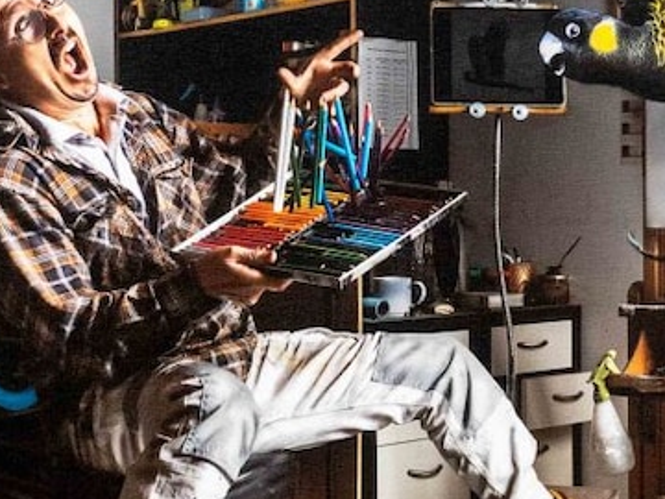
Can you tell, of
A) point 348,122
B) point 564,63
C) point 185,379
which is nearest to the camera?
point 185,379

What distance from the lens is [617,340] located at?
9.44ft

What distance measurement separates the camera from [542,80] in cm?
257

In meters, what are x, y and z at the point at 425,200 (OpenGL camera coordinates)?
(0.14, 0.07, -1.84)

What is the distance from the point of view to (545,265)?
9.92ft

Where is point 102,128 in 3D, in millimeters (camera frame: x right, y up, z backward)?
(-380, 200, -2051)

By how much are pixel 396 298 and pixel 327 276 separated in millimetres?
1139

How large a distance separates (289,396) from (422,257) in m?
1.00

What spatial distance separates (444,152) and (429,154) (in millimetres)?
78

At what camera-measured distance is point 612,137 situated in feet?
9.48

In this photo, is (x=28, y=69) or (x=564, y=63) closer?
(x=28, y=69)

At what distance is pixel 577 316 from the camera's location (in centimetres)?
292

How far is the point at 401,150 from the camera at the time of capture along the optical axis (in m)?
2.99

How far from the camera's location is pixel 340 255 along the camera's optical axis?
1.57 meters

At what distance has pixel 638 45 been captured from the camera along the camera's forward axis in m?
2.29

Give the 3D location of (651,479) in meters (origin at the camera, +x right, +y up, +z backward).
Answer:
(0.60, -0.43, -2.38)

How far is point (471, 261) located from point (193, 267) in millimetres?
1569

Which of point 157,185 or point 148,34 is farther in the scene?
point 148,34

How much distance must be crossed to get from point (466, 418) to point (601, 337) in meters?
1.07

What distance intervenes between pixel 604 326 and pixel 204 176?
116 centimetres

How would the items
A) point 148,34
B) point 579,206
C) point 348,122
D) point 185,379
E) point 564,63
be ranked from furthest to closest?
1. point 148,34
2. point 579,206
3. point 564,63
4. point 348,122
5. point 185,379

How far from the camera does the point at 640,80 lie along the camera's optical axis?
232 cm

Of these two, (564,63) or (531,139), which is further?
(531,139)
